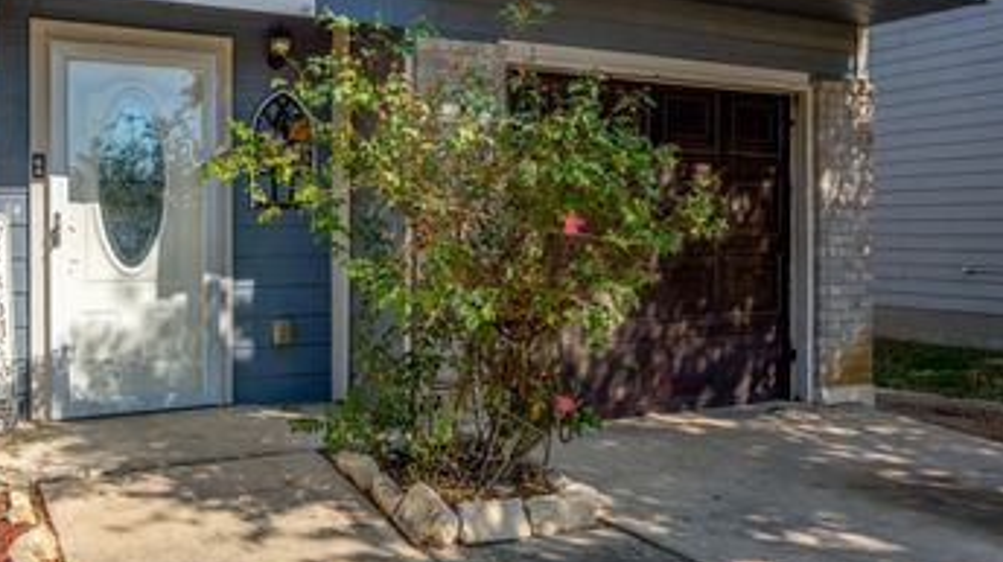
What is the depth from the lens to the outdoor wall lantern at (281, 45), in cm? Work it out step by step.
Edge pixels: (279, 25), (279, 70)
True size across the view ≈ 26.2 cm
Size in the image = 70 − 25 = 45 px
Focal length ≈ 900 px
Depth = focal length × true size / size in the image = 900 × 26.2 / 45 = 524.0 cm
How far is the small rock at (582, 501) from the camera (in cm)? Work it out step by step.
Edge pixels: (570, 479), (570, 529)
True size across the view ≈ 20.2 cm
Size in the image = 529 − 479 = 50 px
Depth = focal length × true size / size in the image = 900 × 20.2 / 50 = 363.6 cm
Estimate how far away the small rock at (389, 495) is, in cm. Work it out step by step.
Edge pixels: (373, 478), (397, 506)
True size across the view ≈ 15.1 cm
Size in the image = √((397 − 373)² + (506 − 478)²) = 37 px
Depth = focal length × true size / size in the image = 900 × 15.1 / 37 = 367.3 cm
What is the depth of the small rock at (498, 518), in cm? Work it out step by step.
Edge pixels: (459, 524), (528, 519)
True size across the view ≈ 26.2 cm
Size in the image = √((528 − 459)² + (524 − 519)²) = 69 px
Depth = focal length × true size / size in the image = 900 × 26.2 / 69 = 341.7 cm
